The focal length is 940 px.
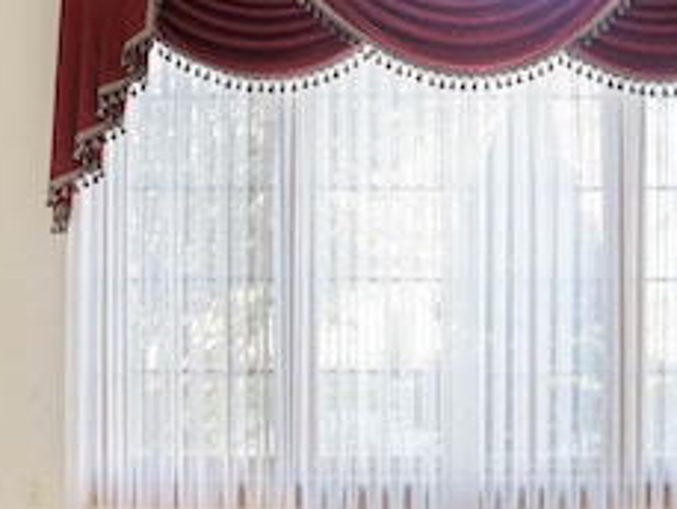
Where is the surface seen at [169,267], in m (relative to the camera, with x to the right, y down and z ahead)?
(-0.55, 0.05, 3.26)

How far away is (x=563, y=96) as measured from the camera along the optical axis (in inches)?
121

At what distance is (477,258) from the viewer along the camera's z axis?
3.10m

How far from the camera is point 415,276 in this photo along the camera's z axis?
315 cm

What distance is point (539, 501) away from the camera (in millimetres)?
3073

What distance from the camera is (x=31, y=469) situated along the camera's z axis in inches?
135

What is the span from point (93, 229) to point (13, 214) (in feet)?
1.11

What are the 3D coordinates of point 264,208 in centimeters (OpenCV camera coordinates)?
(-23, -15, 323)

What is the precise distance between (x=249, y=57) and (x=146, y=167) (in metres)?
0.51

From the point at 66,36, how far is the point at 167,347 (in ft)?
3.53

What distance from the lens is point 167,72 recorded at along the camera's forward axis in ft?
10.8

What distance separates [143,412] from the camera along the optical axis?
3.27 meters

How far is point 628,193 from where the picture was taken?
3046mm

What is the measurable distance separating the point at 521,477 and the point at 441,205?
955 mm

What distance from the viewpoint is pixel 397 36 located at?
3.08 metres

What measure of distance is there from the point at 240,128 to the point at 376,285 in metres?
0.70

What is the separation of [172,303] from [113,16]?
3.16 ft

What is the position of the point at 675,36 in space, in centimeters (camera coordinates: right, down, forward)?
(111, -71, 295)
